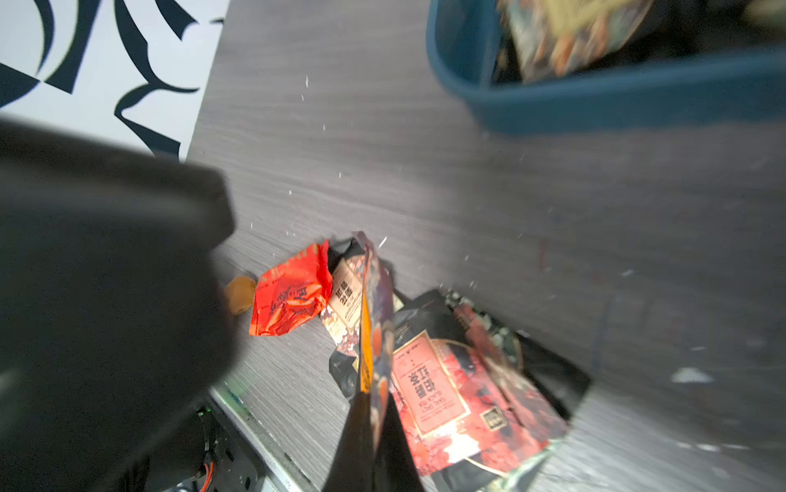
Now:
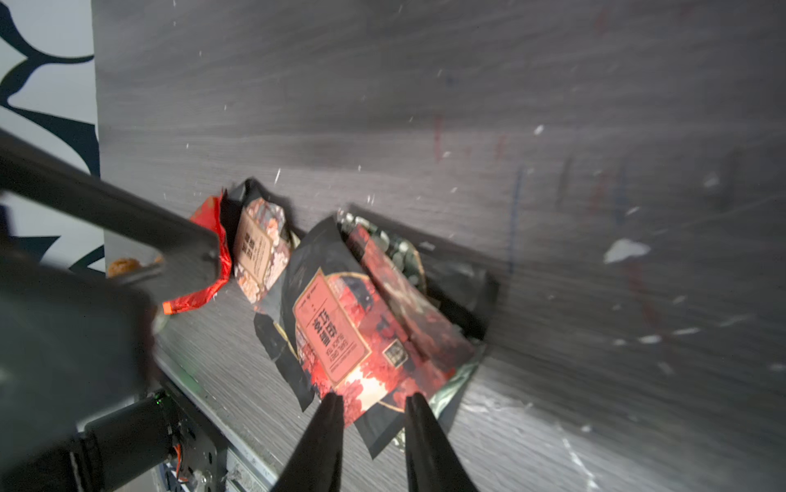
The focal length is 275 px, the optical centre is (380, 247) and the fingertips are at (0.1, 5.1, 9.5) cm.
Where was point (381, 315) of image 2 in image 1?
[483, 383]
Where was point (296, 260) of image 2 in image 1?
[399, 319]
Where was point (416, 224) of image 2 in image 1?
[514, 314]
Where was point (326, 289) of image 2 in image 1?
[429, 350]
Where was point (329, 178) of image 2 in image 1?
[435, 257]
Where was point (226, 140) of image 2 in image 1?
[334, 199]
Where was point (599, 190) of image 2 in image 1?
[672, 328]
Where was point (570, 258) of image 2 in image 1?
[646, 372]
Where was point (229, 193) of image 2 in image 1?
[332, 244]
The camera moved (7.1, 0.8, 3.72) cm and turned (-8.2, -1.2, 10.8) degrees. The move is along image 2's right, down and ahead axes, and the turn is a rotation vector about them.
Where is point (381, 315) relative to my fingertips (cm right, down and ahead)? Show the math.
Same point in image 1: (483, 383)
Lens distortion: small
Without the rotation = (483, 383) rotated by (8.2, 1.2, -10.8) degrees = (503, 317)
Parallax in x = 503 - 381 = 122 px
Pixels from centre = 503 - 380 = 123 px
Depth = (focal length * move right - pixels from centre * move ahead) / parallax = (275 * 7.1 - 123 * 3.72) / 122 = (1952.5 - 457.56) / 122 = 1494.94 / 122 = 12.3 cm
Right of the camera: about 0.1 cm
Down from the camera: about 2.8 cm
Offset = (right, down, depth) - fingertips = (0.1, 2.8, 12.3) - (0.1, 5.1, 9.5) = (0.0, -2.3, 2.8) cm
Between the fingers? no
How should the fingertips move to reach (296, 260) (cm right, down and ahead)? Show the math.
Same point in image 1: (399, 319)
Lens distortion: small
Without the rotation = (399, 319) rotated by (8.2, 1.2, -10.8) degrees = (413, 273)
Parallax in x = 413 - 296 = 117 px
Pixels from centre = 413 - 380 = 33 px
Depth = (focal length * move right - pixels from centre * move ahead) / parallax = (275 * 7.1 - 33 * 3.72) / 117 = (1952.5 - 122.76) / 117 = 1829.74 / 117 = 15.6 cm
Right of the camera = (x - centre x) * depth / focal length = (296 - 380) * 15.6 / 275 = -4.8 cm
Down from the camera = (y - centre y) * depth / focal length = (260 - 247) * 15.6 / 275 = 0.7 cm
Offset = (right, down, depth) - fingertips = (-4.8, 0.7, 15.6) - (0.1, 5.1, 9.5) = (-4.9, -4.4, 6.1) cm
Between the fingers? no
